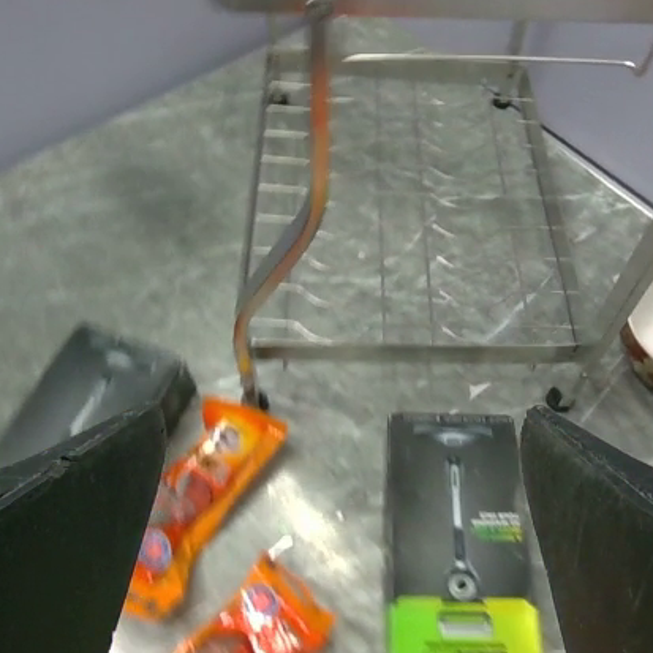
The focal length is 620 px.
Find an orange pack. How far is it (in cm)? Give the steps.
Position in the image: (201, 487)
Edges: (134, 614), (251, 408)
Size in pixels = sqrt((251 - 134)^2 + (614 - 408)^2) = 237 px
True size: about 16.5 cm
Distance from the camera = focal length * true size / size in pixels = 620 * 16.5 / 237 = 43.2 cm
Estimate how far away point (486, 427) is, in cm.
46.9
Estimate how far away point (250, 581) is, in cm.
43.9
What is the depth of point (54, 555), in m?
0.098
